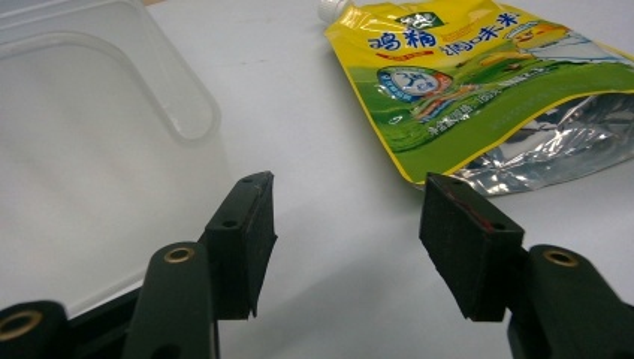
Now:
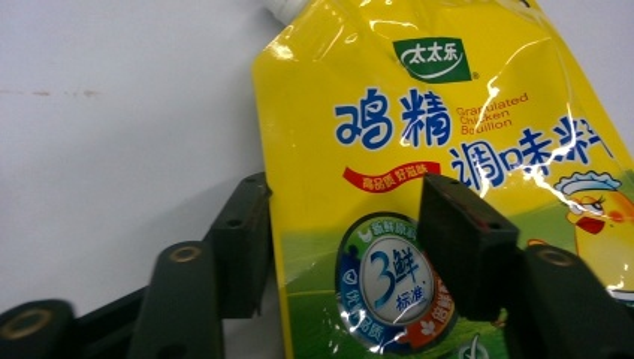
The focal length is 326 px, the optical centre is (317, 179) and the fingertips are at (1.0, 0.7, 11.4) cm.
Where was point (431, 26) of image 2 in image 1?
[414, 9]
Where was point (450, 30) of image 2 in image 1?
[426, 9]
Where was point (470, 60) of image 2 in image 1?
[441, 18]
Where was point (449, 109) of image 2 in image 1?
[433, 34]
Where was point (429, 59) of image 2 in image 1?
[416, 20]
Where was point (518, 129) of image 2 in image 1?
[477, 30]
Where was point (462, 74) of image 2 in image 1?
[438, 23]
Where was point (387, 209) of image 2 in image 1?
[403, 64]
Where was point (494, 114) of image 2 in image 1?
[462, 31]
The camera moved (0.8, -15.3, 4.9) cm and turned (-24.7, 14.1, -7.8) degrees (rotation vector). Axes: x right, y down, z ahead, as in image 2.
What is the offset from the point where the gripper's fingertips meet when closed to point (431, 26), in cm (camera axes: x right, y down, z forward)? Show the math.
In image 1: (414, 9)
Lens distortion: small
Corrected for the turn = (414, 9) rotated by (24.7, -14.1, 7.8) degrees = (393, -200)
Shift in y = -200 - 26 = -226 px
Pixels from centre = -200 - 179 = -379 px
Depth = (focal length * move down - pixels from centre * move ahead) / shift = (326 * (-15.3) - (-379) * 4.9) / (-226) = (-4987.8 - (-1857.1)) / (-226) = -3130.7 / (-226) = 13.9 cm
Right of the camera = (x - centre x) * depth / focal length = (431 - 317) * 13.9 / 326 = 4.9 cm
Down from the camera = (y - centre y) * depth / focal length = (26 - 179) * 13.9 / 326 = -6.5 cm
Offset = (right, down, depth) - fingertips = (4.9, -6.5, 13.9) - (1.0, 0.7, 11.4) = (3.9, -7.2, 2.5) cm
Between the fingers? no
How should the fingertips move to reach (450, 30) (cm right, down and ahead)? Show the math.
In image 1: (426, 9)
Lens distortion: small
Corrected for the turn = (426, 9) rotated by (24.7, -14.1, 7.8) degrees = (407, -194)
Shift in y = -194 - 30 = -224 px
Pixels from centre = -194 - 179 = -373 px
Depth = (focal length * move down - pixels from centre * move ahead) / shift = (326 * (-15.3) - (-373) * 4.9) / (-224) = (-4987.8 - (-1827.7)) / (-224) = -3160.1 / (-224) = 14.1 cm
Right of the camera = (x - centre x) * depth / focal length = (450 - 317) * 14.1 / 326 = 5.8 cm
Down from the camera = (y - centre y) * depth / focal length = (30 - 179) * 14.1 / 326 = -6.4 cm
Offset = (right, down, depth) - fingertips = (5.8, -6.4, 14.1) - (1.0, 0.7, 11.4) = (4.8, -7.1, 2.7) cm
Between the fingers? no
